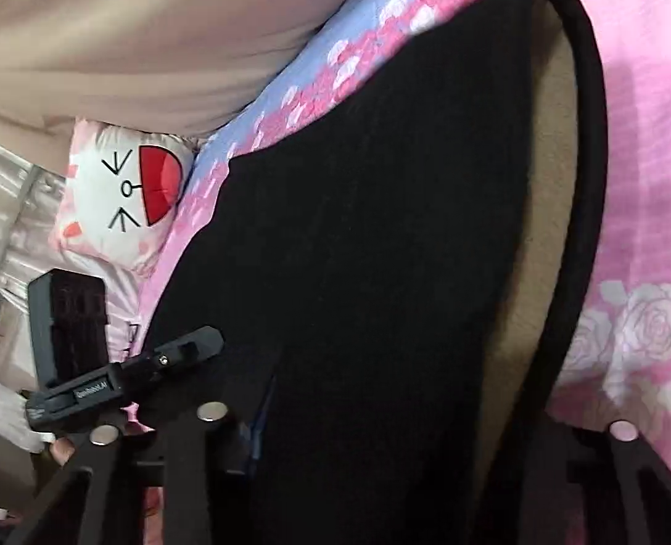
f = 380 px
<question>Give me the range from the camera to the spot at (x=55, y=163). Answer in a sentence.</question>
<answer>It's 810mm away.</answer>
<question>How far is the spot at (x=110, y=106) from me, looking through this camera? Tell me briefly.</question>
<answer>623mm or so.</answer>
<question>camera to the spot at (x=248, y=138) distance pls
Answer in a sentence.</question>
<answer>It's about 528mm away.</answer>
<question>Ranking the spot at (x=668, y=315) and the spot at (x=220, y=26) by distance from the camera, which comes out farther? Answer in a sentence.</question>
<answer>I'd go with the spot at (x=220, y=26).</answer>
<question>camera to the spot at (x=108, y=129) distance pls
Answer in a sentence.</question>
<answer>The spot at (x=108, y=129) sits about 766mm away.</answer>
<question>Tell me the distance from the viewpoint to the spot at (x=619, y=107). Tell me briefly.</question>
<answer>Somewhere near 104mm.</answer>
